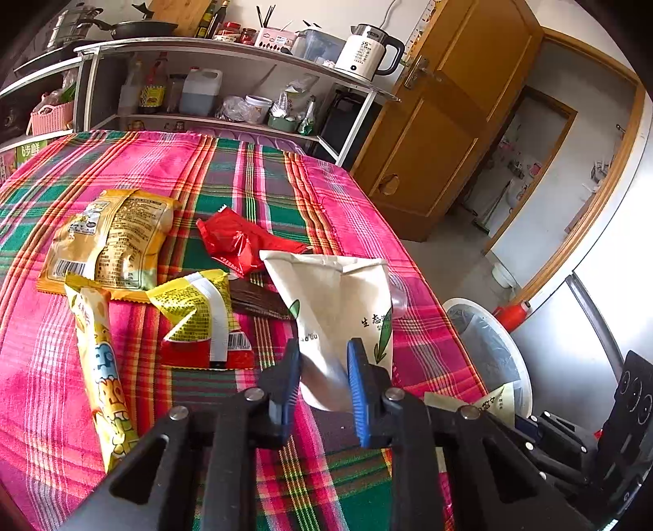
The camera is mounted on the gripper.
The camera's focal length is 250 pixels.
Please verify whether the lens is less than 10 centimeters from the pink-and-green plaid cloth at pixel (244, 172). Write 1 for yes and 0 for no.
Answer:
0
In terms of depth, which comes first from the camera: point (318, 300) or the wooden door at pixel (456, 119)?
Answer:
Point (318, 300) is nearer the lens.
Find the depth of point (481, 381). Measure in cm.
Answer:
Close to 19.6 centimeters.
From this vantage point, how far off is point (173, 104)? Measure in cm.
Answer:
Somewhere near 72.8 centimeters.
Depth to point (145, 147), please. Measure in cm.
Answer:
Around 25.7 centimeters.
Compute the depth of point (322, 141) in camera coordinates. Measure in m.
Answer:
I'd estimate 1.035 meters.
